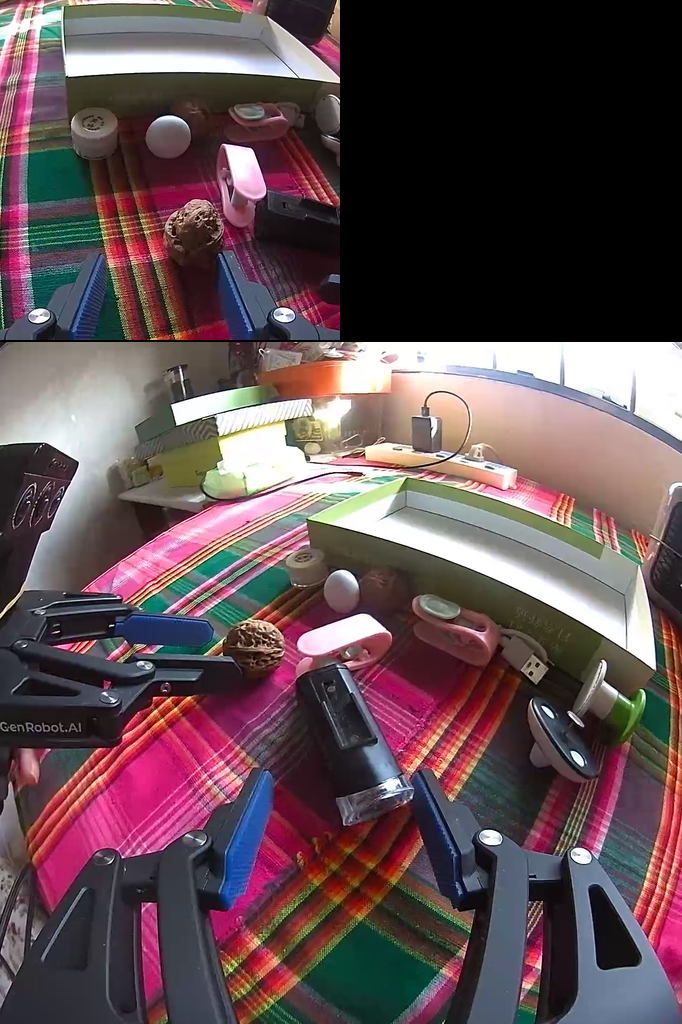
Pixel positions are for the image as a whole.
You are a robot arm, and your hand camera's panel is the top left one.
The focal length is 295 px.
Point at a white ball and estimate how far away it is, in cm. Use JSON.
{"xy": [168, 137], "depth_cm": 16.3}
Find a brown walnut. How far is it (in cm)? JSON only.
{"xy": [194, 225], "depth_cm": 11.7}
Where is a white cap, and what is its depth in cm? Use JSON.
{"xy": [94, 133], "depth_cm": 15.6}
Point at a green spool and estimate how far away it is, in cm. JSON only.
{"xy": [339, 113], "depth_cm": 20.1}
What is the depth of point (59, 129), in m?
0.18
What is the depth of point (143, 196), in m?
0.16
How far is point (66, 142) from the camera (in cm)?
17.4
